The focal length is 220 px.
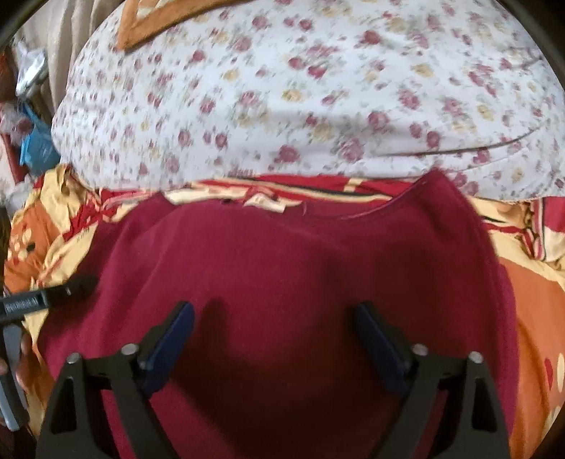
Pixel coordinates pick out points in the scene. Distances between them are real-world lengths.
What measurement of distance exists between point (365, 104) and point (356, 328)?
225 millimetres

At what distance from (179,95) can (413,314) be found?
38.5cm

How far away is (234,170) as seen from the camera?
287 millimetres

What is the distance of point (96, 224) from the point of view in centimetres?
29.0

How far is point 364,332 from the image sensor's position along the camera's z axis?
90 millimetres

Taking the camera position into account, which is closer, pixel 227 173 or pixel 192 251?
pixel 192 251

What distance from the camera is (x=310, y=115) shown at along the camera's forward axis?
0.222 metres

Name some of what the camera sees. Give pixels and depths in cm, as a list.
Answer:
- floral quilt [318, 105]: 22.0 cm

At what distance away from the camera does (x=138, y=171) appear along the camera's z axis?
1.086 feet

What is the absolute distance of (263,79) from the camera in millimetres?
236

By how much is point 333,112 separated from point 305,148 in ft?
0.183

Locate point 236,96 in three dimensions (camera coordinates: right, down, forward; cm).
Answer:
(-5.7, -17.4, 24.7)

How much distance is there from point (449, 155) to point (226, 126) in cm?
28.0

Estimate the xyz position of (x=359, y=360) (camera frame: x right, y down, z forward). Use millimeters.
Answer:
(38, 62, 89)

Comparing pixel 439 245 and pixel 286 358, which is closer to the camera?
pixel 286 358

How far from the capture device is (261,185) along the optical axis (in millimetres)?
263

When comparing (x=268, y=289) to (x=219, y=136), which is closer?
(x=268, y=289)

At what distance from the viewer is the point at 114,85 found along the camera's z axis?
301mm
